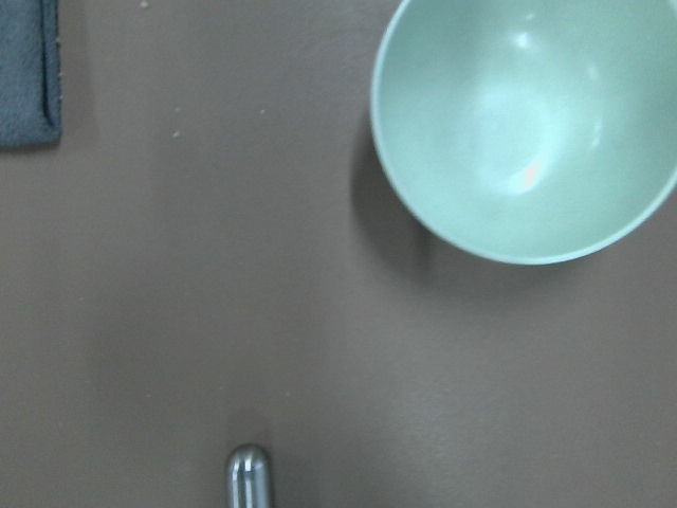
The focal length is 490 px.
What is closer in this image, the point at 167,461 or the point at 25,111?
the point at 25,111

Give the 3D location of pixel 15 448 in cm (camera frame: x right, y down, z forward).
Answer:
(-17.9, 10.8, 26.8)

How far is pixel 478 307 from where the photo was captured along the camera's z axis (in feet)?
0.848

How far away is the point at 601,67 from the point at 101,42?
249 millimetres

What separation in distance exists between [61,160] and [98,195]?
1.04 inches

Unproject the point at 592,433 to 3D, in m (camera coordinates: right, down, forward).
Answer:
(0.136, 0.097, 0.262)

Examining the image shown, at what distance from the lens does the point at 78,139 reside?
0.839 feet

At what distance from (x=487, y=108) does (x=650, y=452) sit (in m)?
0.203

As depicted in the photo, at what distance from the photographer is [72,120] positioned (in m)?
0.255

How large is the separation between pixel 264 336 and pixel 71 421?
11.7 cm

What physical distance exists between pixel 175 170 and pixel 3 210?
9.5 centimetres

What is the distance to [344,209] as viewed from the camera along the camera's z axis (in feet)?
0.840

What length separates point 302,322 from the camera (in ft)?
0.855

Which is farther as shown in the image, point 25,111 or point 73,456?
point 73,456

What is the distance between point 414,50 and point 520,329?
15.1 cm

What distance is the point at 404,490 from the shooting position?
0.872 feet

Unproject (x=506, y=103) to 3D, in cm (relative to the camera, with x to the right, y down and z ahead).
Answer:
(8.3, -7.5, 24.5)

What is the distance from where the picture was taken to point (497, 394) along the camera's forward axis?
0.262 meters

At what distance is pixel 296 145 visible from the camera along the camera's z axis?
25.4 cm

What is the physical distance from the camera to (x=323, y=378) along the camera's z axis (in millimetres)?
262
